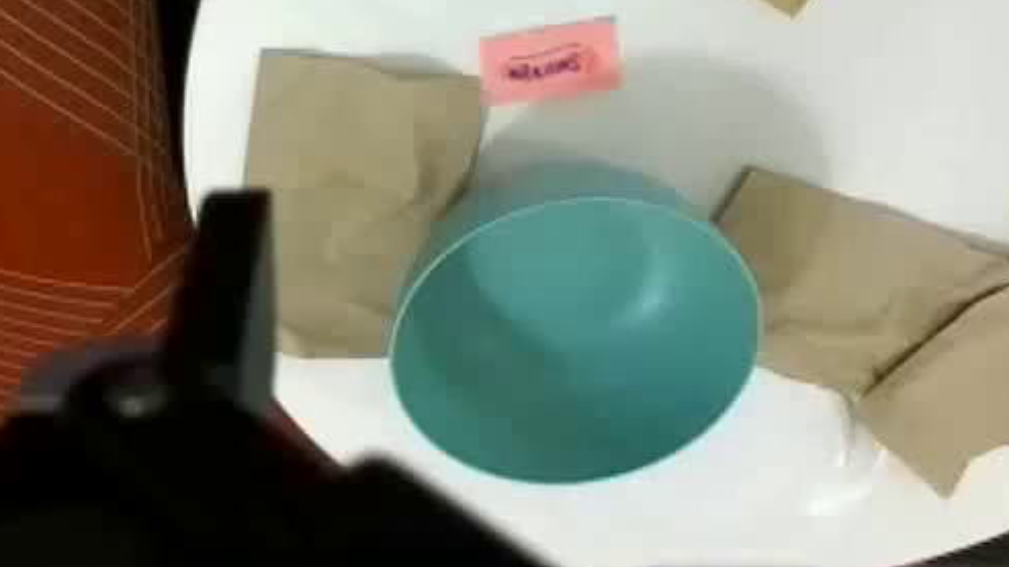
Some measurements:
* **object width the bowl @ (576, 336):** 6 inches.
